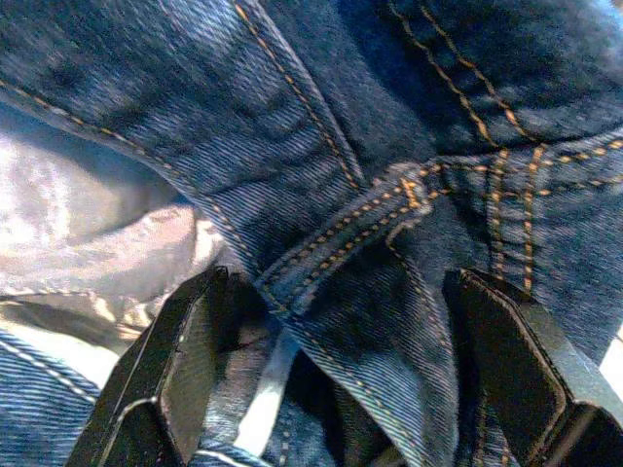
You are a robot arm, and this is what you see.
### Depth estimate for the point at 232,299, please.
3.9 in

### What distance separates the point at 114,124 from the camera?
3.1 in

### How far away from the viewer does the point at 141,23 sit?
2.8 in

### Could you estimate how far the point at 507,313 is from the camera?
3.2 in

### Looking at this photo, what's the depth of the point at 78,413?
3.4 in

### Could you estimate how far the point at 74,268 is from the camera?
3.8 in

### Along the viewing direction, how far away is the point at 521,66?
3.1 in

